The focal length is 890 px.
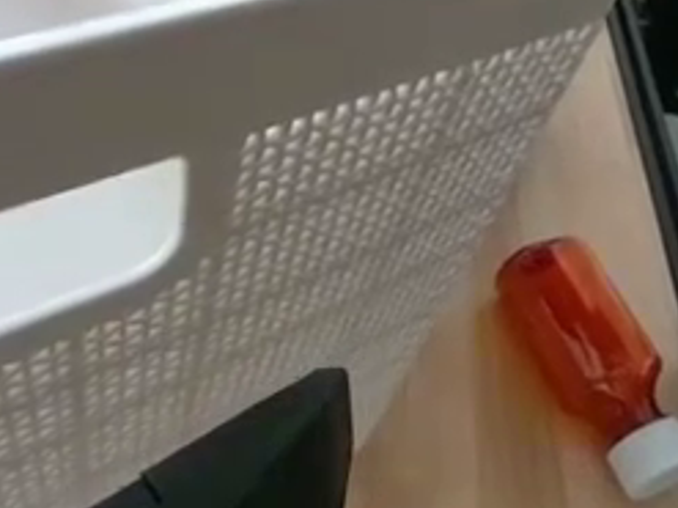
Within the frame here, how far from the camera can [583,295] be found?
342mm

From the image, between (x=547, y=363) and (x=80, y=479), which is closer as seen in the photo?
(x=80, y=479)

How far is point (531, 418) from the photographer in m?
0.335

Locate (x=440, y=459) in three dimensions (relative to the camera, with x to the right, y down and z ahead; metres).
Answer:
(0.037, 0.074, 0.320)

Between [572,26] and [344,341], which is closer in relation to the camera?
[572,26]

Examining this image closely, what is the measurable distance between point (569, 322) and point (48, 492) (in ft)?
0.738

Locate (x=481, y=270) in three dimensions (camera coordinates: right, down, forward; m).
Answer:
(0.062, 0.007, 0.377)

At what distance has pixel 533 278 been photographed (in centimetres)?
34.9

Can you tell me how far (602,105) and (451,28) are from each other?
357 millimetres

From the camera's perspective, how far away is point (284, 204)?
13.8 centimetres

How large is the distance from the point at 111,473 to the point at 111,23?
9.8 centimetres

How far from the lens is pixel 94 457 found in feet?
0.525

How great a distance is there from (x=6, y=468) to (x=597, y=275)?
0.257 meters

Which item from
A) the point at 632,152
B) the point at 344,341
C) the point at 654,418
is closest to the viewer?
the point at 344,341

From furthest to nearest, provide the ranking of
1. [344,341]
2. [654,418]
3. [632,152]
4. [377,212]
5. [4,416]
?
[632,152] → [654,418] → [344,341] → [377,212] → [4,416]

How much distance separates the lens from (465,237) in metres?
0.192

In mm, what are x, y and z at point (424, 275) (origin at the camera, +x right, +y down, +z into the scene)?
(19, 5, 194)

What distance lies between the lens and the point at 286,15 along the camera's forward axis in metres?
0.108

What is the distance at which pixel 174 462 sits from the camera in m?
0.082

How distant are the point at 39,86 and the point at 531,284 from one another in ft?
0.909

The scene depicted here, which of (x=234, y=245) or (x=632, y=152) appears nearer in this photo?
(x=234, y=245)

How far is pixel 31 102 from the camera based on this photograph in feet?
0.312
